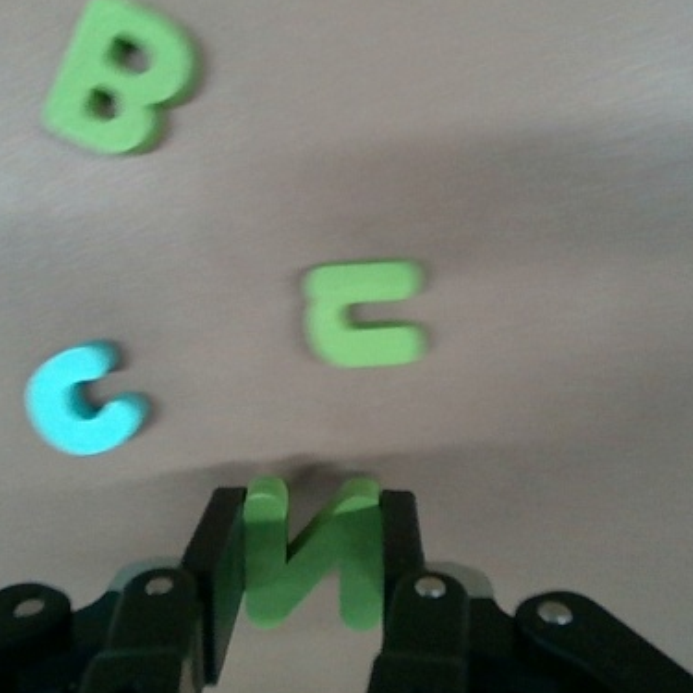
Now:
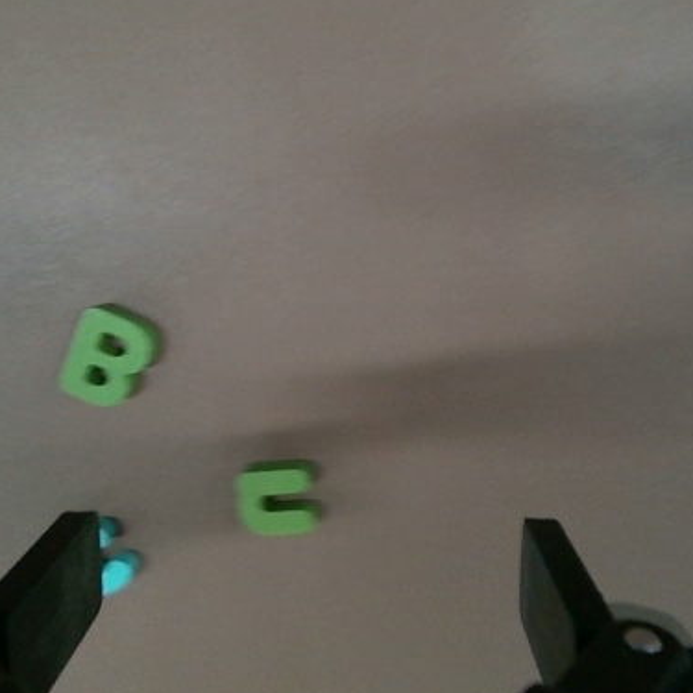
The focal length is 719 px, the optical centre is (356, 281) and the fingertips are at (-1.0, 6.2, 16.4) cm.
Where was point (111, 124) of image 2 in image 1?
out of view
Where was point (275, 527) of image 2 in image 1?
[364, 355]
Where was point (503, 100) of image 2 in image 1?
out of view
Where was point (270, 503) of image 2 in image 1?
[357, 317]
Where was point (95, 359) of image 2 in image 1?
[102, 77]
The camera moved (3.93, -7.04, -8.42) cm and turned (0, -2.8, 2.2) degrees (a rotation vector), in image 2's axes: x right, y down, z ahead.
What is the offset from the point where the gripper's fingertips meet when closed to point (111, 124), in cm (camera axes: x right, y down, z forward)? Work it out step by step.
In image 1: out of view, so can't triangulate
Depth by eye: about 23.7 cm
Right of the camera = (x - centre x) * depth / focal length = (111 - 356) * 23.7 / 719 = -8.1 cm
Down from the camera = (y - centre y) * depth / focal length = (124 - 281) * 23.7 / 719 = -5.2 cm
Offset = (right, down, depth) - fingertips = (-8.1, -5.2, 23.7) - (-1.0, 6.2, 16.4) = (-7.1, -11.4, 7.3) cm
Between the fingers? no
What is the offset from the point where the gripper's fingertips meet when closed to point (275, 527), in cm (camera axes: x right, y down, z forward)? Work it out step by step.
In image 1: (364, 355)
Lens distortion: small
Corrected for the turn = (364, 355) rotated by (0, 2.8, -2.2) degrees = (402, 354)
Parallax in y = 354 - 527 = -173 px
Pixels from centre = 354 - 281 = 73 px
Depth = (focal length * move down - pixels from centre * move ahead) / parallax = (719 * (-7.04) - 73 * (-8.42)) / (-173) = (-5061.76 - (-614.66)) / (-173) = -4447.1 / (-173) = 25.7 cm
Right of the camera = (x - centre x) * depth / focal length = (275 - 356) * 25.7 / 719 = -2.9 cm
Down from the camera = (y - centre y) * depth / focal length = (527 - 281) * 25.7 / 719 = 8.8 cm
Offset = (right, down, depth) - fingertips = (-2.9, 8.8, 25.7) - (-1.0, 6.2, 16.4) = (-1.9, 2.6, 9.3) cm
Between the fingers? no
